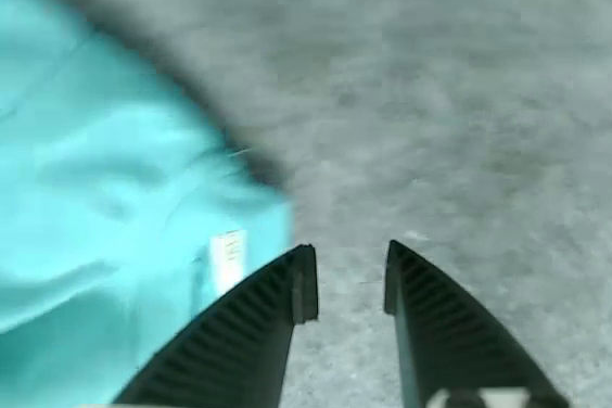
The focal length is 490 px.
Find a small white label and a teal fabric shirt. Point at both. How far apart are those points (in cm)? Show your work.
Small white label: pixel (228, 247), depth ≈ 16.7 cm
Teal fabric shirt: pixel (122, 182), depth ≈ 13.7 cm
Difference in the image plane ≈ 3.2 cm
Depth difference = 16.7 − 13.7 = 3.0 cm
Straight-line distance = √(difference in the image plane² + depth difference²) = √(3.2² + 3.0²) = 4.4 cm
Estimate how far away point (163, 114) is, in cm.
13.5
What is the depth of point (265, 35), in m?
0.15
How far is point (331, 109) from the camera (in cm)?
15.7
